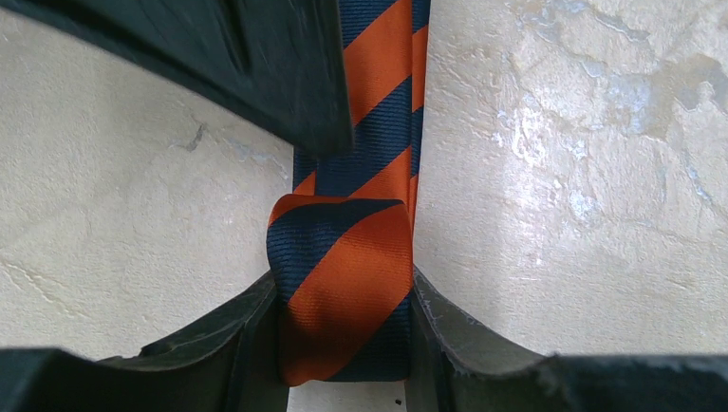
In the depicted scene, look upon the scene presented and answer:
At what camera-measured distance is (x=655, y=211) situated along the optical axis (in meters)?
0.151

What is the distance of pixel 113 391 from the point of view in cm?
4.2

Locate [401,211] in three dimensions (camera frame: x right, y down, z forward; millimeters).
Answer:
(11, 2, 123)

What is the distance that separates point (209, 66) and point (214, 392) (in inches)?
2.71

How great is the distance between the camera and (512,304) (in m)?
0.152

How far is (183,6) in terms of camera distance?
0.085m

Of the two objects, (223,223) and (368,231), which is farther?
(223,223)

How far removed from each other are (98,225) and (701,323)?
0.232 meters

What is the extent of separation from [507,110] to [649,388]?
13.9 cm

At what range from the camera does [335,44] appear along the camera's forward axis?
94mm

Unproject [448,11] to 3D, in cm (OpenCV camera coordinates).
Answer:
(3.3, -7.7, 16.0)

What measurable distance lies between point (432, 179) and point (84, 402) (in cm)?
13.2

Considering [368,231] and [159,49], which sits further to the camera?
[368,231]

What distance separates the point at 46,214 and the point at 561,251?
0.659 feet

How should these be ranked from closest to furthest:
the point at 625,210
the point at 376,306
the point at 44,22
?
the point at 44,22 < the point at 376,306 < the point at 625,210

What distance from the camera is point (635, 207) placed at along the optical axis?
15.1 centimetres

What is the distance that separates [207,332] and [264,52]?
6.2 cm

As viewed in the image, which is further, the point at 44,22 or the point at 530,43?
the point at 530,43

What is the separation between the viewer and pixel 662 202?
0.151m

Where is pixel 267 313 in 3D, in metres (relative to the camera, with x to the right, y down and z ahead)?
(-0.023, 0.025, 0.097)

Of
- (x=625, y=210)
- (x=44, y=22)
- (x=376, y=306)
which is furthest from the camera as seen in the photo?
(x=625, y=210)

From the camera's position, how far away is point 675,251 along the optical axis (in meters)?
0.150

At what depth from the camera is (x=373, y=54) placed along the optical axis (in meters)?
0.150
